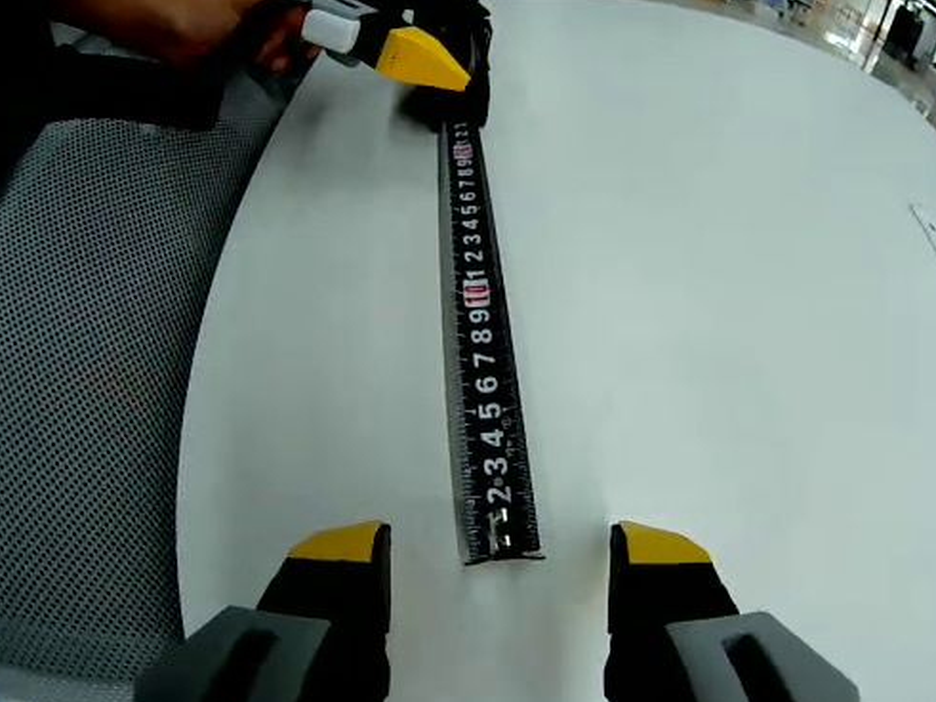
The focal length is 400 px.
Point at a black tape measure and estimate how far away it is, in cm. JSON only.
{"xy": [498, 517], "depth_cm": 12.3}
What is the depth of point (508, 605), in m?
0.12
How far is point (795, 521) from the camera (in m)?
0.13
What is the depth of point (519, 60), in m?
0.28
